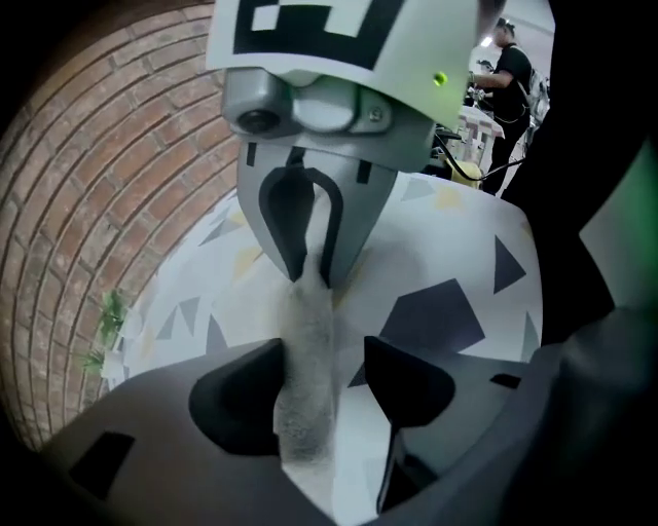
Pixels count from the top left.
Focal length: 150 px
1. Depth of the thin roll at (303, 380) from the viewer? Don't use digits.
seven centimetres
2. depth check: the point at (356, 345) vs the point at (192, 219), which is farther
the point at (192, 219)
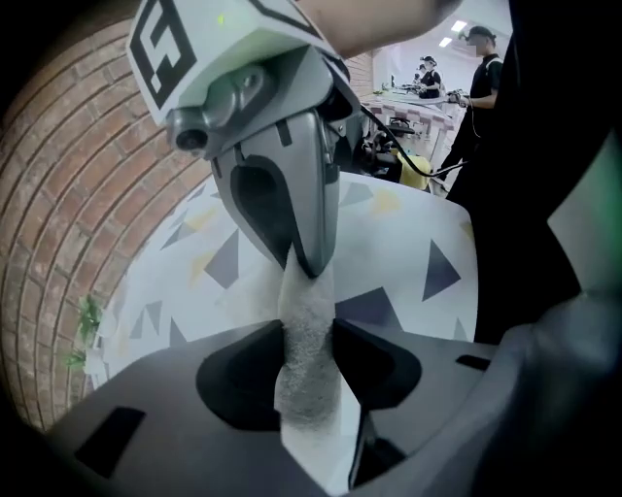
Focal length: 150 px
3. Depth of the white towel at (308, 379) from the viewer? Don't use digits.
eight centimetres
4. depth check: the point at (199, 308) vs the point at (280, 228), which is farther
the point at (199, 308)
